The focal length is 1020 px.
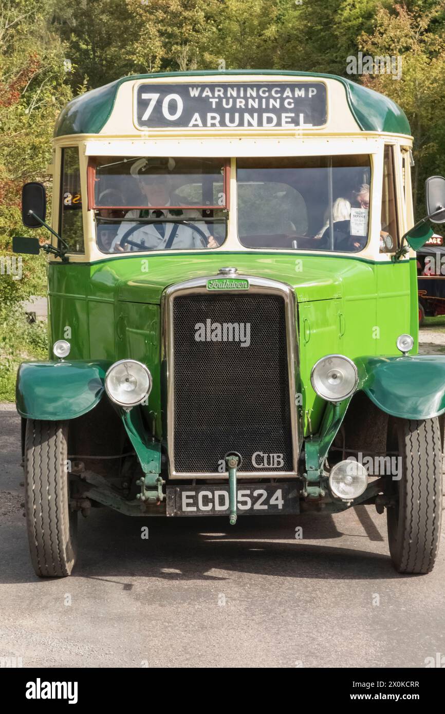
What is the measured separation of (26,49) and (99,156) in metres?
20.2

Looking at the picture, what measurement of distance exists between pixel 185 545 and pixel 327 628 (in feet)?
5.69

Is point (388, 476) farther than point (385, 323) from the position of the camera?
No

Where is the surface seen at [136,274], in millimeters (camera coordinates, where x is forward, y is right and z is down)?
(6535, -550, -533)

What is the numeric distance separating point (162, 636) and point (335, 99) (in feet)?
12.2

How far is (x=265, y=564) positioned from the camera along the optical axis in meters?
6.16

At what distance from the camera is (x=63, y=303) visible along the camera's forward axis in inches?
288

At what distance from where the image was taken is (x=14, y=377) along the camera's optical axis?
14.2 m

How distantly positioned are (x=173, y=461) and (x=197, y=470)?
5.6 inches

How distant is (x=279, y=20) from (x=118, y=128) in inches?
1882

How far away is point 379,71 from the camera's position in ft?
104

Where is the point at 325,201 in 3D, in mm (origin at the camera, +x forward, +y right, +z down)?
(6793, 684, -1038)

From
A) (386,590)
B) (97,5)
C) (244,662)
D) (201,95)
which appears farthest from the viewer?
(97,5)

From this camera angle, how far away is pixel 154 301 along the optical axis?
588 centimetres

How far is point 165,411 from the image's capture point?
581cm

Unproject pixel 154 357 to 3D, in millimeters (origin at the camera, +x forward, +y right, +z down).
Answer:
(5883, -391, 4)

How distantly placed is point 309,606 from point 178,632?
77 cm

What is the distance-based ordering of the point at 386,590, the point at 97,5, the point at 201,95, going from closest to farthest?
the point at 386,590, the point at 201,95, the point at 97,5

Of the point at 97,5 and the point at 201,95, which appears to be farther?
the point at 97,5

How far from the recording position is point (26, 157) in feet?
56.5

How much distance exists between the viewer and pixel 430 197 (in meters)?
6.93

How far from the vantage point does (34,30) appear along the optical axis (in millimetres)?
43250

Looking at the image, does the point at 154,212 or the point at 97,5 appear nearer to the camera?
the point at 154,212
